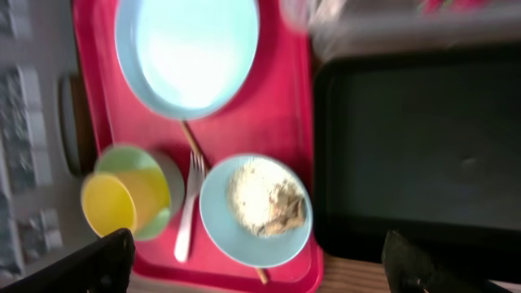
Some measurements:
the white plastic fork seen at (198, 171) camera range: 32.9 centimeters.
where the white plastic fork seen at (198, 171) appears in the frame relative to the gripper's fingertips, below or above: Above.
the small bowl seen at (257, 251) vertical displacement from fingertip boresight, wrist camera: 16.1 centimeters down.
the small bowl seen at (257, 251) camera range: 29.7 centimeters.
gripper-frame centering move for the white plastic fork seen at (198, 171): 7.6 centimeters to the left and 9.4 centimeters down.
